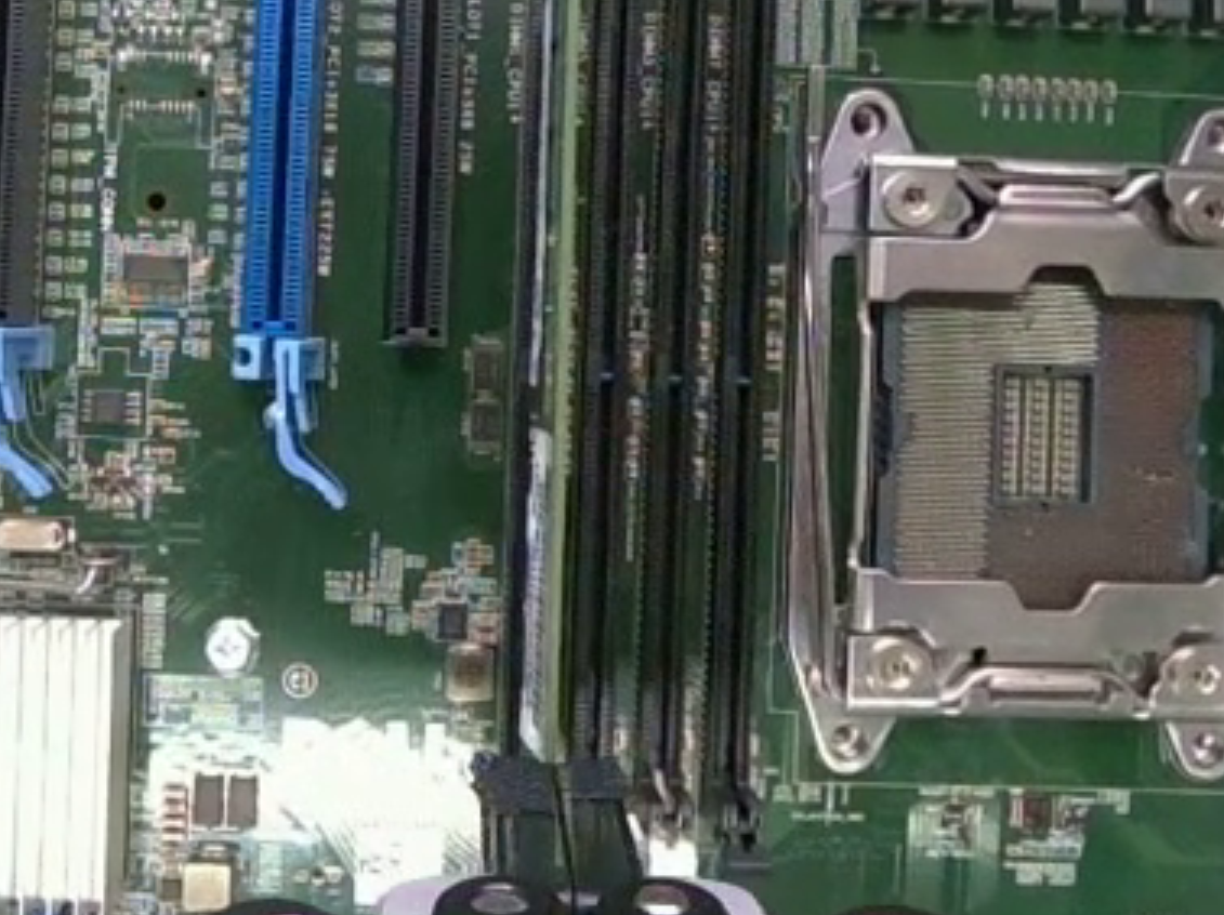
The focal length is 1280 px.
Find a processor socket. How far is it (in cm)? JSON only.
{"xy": [1047, 439], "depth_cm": 19.4}
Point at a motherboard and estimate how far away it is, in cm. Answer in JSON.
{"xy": [381, 163], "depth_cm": 19.3}
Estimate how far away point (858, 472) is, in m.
0.19
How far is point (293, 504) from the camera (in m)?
0.19
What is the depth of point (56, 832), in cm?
18.1
